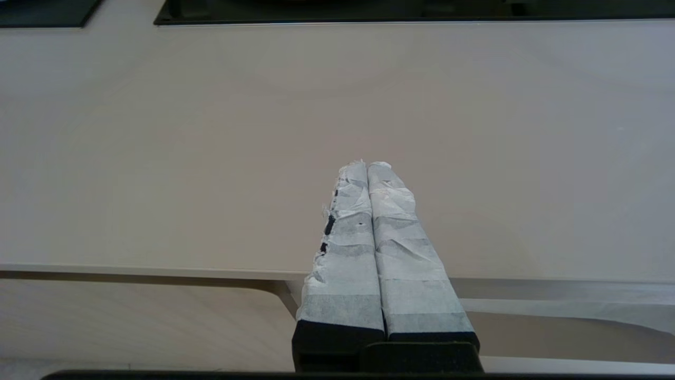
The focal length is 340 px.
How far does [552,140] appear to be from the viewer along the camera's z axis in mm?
282

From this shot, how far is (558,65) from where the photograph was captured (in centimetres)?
33.0

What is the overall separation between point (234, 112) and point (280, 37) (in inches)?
4.61

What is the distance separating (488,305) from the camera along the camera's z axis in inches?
8.95

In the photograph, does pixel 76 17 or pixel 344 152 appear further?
pixel 76 17

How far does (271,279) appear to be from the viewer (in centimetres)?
22.7

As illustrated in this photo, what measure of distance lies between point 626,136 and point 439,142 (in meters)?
0.154

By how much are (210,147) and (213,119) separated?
0.034 meters

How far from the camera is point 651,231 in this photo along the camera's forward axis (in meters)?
0.234

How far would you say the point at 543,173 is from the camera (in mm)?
264

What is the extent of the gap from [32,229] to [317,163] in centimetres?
22.0

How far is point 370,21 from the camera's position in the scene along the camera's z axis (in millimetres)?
380

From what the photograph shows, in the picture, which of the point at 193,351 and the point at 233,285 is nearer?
the point at 233,285

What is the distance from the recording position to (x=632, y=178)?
0.847 ft

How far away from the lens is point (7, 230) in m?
0.254

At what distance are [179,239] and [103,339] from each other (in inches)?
5.37

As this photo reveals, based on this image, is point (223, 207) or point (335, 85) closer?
point (223, 207)

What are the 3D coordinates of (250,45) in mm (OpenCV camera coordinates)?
(-95, -161, 367)

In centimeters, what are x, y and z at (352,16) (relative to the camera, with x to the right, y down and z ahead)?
(1.5, -20.1, 38.3)

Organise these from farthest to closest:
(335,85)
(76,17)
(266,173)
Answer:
(76,17), (335,85), (266,173)

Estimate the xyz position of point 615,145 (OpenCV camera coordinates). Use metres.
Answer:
(0.225, -0.040, 0.276)

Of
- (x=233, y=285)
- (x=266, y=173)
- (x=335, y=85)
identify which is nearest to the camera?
(x=233, y=285)

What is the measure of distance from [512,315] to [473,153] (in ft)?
0.408
